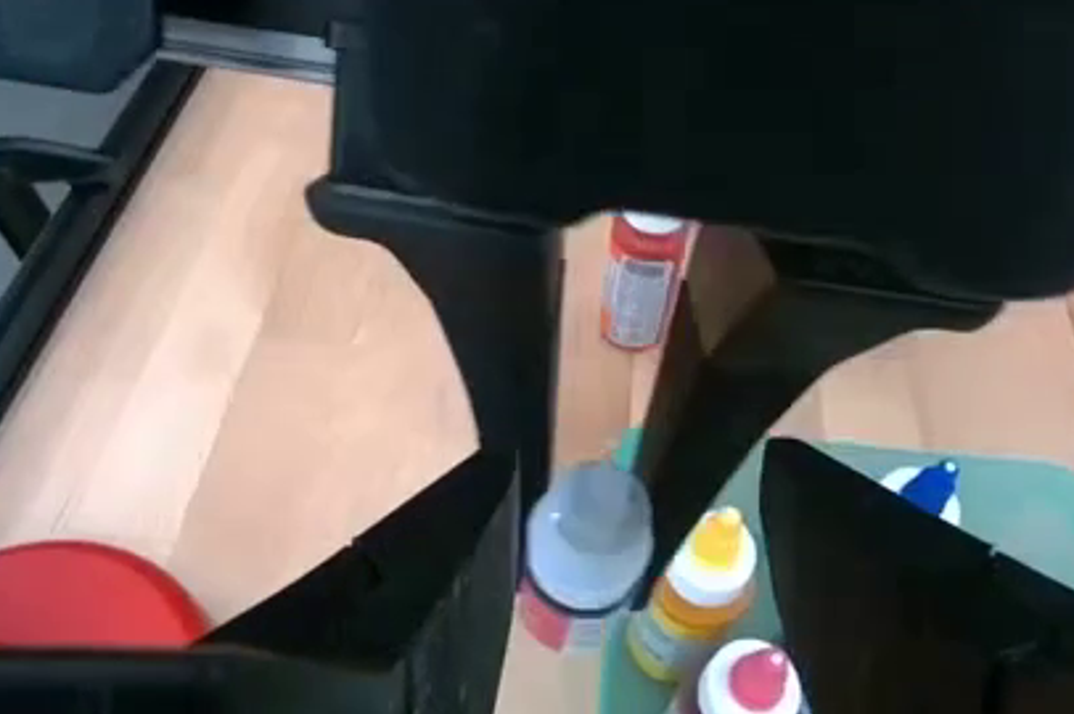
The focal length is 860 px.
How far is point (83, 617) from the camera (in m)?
0.314
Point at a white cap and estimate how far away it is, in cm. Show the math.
Pixel: (707, 585)
Endpoints: (681, 596), (747, 531)
Size in the image = sqrt((747 - 681)**2 + (596 - 531)**2) = 93 px
Physical size ~ 2.9 cm
Distance from the camera = focal length * physical size / size in the image = 860 * 2.9 / 93 = 26.8 cm
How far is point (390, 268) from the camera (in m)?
0.463
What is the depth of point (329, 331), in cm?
43.6
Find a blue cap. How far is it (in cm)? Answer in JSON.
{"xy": [943, 474], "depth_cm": 26.6}
